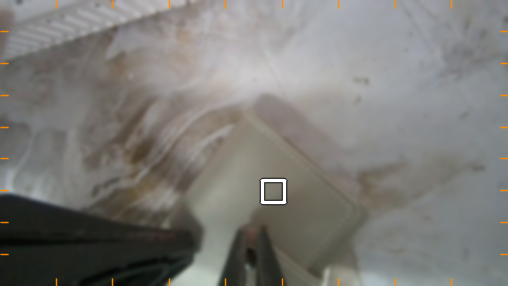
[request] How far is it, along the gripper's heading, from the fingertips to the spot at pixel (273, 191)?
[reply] 1.3 cm.
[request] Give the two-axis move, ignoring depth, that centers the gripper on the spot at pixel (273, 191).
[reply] 1.0 cm to the right, then 1.7 cm up.
